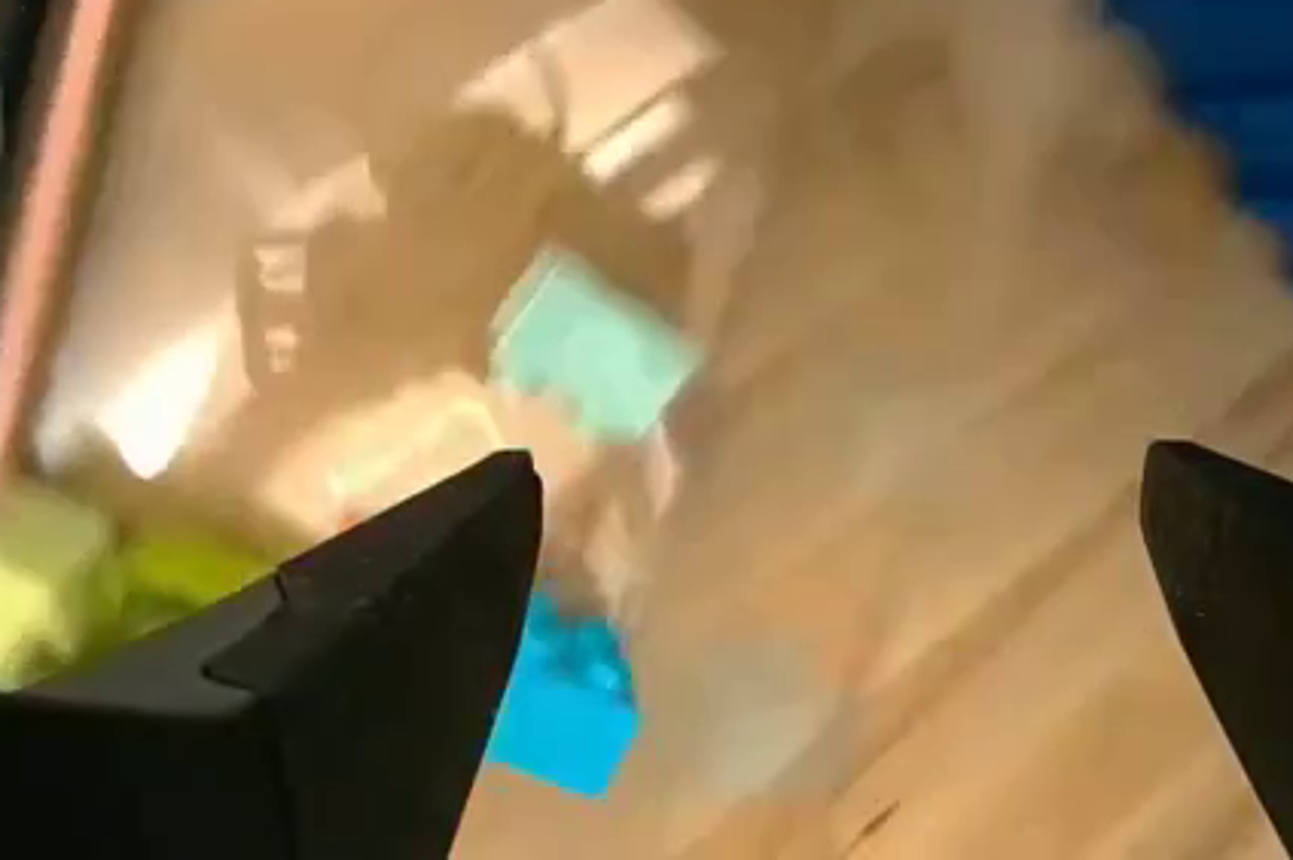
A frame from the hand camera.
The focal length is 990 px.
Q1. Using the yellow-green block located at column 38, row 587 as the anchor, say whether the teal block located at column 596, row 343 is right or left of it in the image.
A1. Right

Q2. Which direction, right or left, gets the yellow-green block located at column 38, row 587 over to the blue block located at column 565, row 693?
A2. Right

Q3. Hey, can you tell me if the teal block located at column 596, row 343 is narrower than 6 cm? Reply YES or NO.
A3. YES

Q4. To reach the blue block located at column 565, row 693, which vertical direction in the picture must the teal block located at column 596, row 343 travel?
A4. Down

